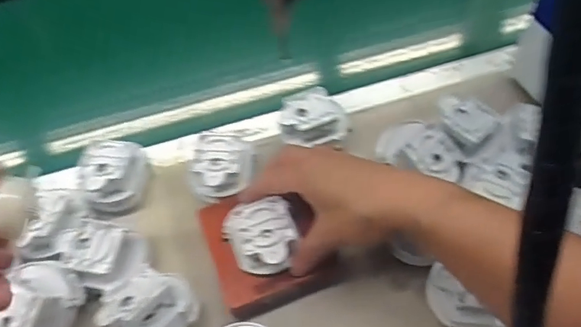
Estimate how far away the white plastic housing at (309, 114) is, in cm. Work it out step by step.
Edges: (277, 122), (349, 122)
Physical size ≈ 7.3 cm
Apparent size = 349 - 277 = 72 px
Focal length ≈ 470 px
Distance = focal length × physical size / apparent size = 470 × 7.3 / 72 = 47.7 cm
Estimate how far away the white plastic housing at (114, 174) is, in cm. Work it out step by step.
Edges: (114, 140), (114, 217)
Physical size ≈ 7.4 cm
Apparent size = 217 - 140 = 77 px
Distance = focal length × physical size / apparent size = 470 × 7.4 / 77 = 45.2 cm
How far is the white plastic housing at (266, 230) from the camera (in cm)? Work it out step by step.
Edges: (267, 196), (267, 275)
Physical size ≈ 6.6 cm
Apparent size = 275 - 196 = 79 px
Distance = focal length × physical size / apparent size = 470 × 6.6 / 79 = 39.3 cm
